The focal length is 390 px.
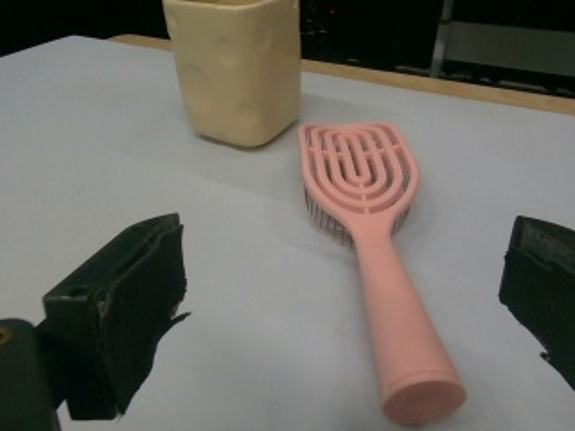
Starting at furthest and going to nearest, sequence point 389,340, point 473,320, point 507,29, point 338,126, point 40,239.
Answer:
point 507,29 → point 338,126 → point 40,239 → point 473,320 → point 389,340

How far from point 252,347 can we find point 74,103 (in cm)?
36.5

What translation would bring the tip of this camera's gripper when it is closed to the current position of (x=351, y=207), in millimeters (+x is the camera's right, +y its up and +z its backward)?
(24, 11, -114)

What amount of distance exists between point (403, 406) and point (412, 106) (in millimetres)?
315

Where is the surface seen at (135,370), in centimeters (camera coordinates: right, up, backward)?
(-2.8, -2.9, -7.3)

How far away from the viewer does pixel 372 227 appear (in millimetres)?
214

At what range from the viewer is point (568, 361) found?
0.239ft

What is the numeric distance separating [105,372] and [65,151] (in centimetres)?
33.0

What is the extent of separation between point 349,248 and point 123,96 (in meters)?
0.330

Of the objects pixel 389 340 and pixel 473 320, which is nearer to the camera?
pixel 389 340

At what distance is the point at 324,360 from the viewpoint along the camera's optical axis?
0.593 feet

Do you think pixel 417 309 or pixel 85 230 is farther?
pixel 85 230

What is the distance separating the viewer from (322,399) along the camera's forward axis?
0.167 m

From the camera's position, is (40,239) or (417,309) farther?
(40,239)

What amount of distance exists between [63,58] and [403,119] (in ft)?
1.542

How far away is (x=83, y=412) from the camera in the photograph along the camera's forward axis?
2.68 inches

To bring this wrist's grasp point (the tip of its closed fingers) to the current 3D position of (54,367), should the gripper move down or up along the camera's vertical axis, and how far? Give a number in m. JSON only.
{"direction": "down", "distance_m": 0.018}

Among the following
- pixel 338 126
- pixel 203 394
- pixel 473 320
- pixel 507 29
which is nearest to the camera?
pixel 203 394

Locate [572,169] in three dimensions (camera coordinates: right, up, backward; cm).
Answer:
(21.9, 3.5, -28.9)

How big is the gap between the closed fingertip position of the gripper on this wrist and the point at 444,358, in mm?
71

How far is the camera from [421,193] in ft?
0.901

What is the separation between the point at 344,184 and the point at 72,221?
18.3cm

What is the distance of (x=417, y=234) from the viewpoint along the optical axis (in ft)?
0.795

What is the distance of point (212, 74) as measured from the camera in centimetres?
29.3

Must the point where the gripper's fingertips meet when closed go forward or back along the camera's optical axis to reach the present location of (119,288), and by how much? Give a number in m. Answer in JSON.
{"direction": "back", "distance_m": 0.045}

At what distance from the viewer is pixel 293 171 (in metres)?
0.303

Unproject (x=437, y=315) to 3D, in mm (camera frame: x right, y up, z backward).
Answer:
(77, -51, -196)
